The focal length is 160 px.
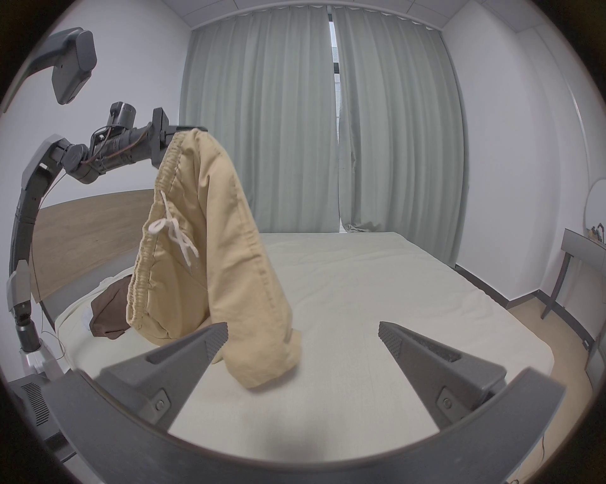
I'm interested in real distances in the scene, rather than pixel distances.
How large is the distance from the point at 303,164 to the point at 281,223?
1.851ft

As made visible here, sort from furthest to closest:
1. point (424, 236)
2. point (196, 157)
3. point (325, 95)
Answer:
point (424, 236) → point (325, 95) → point (196, 157)

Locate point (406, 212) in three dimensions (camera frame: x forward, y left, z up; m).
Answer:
(1.360, -0.966, 0.284)

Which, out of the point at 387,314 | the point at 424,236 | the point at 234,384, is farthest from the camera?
the point at 424,236

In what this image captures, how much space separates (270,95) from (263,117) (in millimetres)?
223

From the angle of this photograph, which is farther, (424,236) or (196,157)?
(424,236)

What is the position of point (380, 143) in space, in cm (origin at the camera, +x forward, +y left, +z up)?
(116.0, -64.7, 82.4)

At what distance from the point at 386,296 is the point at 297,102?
1545 millimetres

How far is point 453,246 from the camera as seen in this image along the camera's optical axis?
1364mm

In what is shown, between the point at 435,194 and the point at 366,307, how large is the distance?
4.640 ft

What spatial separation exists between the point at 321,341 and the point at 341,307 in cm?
15.6

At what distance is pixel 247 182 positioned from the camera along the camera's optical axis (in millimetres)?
1398

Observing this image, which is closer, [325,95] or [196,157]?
[196,157]

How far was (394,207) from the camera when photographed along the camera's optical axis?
1.37 m

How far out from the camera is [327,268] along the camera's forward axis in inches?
30.92

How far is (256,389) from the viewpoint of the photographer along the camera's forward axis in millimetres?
257

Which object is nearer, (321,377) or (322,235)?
(321,377)

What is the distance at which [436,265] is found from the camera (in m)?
0.75

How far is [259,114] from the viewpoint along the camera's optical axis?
116.2 centimetres

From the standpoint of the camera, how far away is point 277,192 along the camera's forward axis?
4.582ft

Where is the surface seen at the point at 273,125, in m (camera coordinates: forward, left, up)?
(1.200, 0.245, 0.999)

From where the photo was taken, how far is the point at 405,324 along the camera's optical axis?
40.4 cm

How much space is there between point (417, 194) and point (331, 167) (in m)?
0.83
